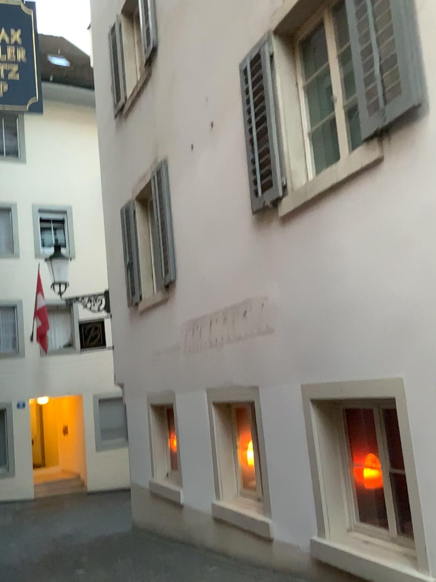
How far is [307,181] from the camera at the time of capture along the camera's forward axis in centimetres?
473

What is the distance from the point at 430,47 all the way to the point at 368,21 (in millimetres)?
529

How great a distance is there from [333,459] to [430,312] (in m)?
1.68

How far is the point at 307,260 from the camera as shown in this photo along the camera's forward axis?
469 centimetres

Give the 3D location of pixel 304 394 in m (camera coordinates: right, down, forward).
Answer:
(0.68, 0.81, 4.83)

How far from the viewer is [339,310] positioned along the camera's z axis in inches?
172

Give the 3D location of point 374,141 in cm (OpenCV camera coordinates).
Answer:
(100, -95, 395)

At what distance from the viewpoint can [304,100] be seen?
4.90 meters

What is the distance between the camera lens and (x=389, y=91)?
147 inches

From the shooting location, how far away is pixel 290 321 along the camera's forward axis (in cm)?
490

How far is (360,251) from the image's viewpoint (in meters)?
4.13

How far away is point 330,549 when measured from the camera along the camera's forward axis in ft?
14.7

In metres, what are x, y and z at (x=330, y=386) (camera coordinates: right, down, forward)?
(0.82, 0.69, 4.52)

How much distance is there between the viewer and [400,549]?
3.97 m
